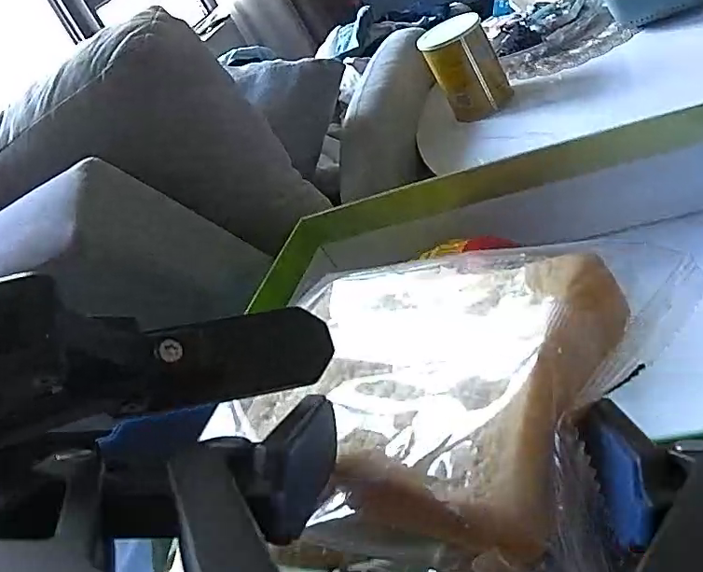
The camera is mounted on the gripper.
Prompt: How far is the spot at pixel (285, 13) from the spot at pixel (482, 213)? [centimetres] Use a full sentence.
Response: As the crow flies, the spot at pixel (285, 13) to the spot at pixel (482, 213) is 190.1cm.

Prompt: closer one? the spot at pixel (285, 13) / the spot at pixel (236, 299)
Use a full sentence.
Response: Between the spot at pixel (285, 13) and the spot at pixel (236, 299), the lens is nearest to the spot at pixel (236, 299).

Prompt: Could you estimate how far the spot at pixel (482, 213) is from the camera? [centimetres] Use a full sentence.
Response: The camera depth at the spot at pixel (482, 213) is 38.2cm.

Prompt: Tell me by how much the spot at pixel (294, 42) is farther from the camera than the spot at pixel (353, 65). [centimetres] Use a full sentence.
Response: The spot at pixel (294, 42) is farther from the camera than the spot at pixel (353, 65) by 103.3cm.

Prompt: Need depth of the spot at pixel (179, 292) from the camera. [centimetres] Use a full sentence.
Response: The spot at pixel (179, 292) sits 50.8cm from the camera.

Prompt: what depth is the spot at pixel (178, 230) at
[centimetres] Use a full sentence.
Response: The spot at pixel (178, 230) is at a depth of 51.0cm.

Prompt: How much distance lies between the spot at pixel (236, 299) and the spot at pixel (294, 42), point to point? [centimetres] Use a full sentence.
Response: The distance of the spot at pixel (236, 299) from the spot at pixel (294, 42) is about 175.7cm.

